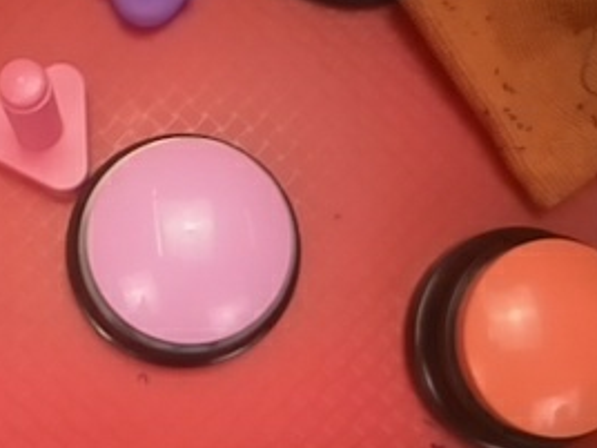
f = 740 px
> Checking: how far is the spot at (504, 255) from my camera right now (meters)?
approx. 0.271 m
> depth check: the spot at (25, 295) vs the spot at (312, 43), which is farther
the spot at (312, 43)
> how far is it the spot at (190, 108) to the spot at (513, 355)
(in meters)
approx. 0.148 m
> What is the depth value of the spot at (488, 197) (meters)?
approx. 0.310 m
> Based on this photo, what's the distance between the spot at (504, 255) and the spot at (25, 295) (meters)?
approx. 0.172 m
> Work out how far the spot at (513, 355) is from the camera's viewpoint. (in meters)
approx. 0.259 m
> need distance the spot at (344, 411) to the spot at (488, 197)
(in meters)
approx. 0.102 m
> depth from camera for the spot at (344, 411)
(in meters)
approx. 0.282 m
